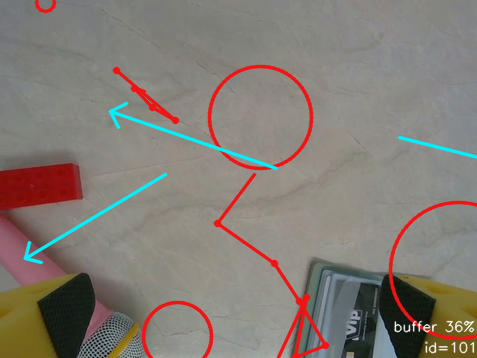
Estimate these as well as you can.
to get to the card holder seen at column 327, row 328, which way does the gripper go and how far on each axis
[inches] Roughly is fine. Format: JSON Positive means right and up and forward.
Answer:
{"right_in": 4, "up_in": -8, "forward_in": 5}
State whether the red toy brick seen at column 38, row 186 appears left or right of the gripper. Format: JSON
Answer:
{"result": "left"}
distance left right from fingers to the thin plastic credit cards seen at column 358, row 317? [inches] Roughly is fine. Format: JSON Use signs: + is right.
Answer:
{"right_in": 5}
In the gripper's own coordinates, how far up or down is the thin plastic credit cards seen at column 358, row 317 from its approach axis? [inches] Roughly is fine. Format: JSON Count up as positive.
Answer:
{"up_in": -7}
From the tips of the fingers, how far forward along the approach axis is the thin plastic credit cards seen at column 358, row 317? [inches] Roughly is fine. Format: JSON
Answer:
{"result_in": 5}
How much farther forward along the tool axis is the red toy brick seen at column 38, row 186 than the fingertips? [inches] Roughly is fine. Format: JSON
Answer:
{"result_in": 6}
